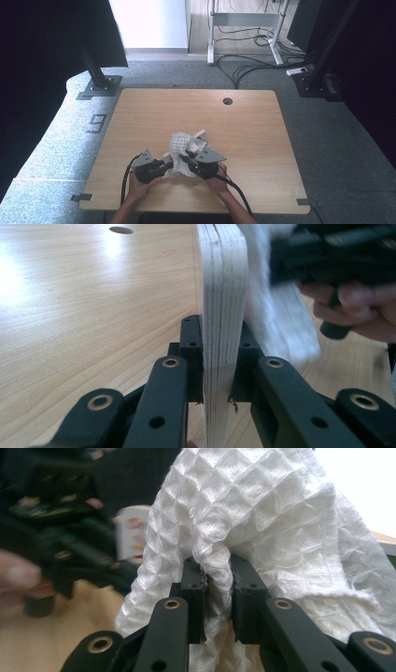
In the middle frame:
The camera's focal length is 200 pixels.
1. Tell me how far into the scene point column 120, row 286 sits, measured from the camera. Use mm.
about 260 mm
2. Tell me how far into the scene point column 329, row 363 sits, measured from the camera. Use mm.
about 227 mm
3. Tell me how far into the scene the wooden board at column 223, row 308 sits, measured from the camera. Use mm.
about 64 mm
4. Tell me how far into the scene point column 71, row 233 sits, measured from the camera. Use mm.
about 356 mm
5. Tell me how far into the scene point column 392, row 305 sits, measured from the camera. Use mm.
about 146 mm
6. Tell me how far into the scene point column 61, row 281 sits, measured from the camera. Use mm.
about 241 mm
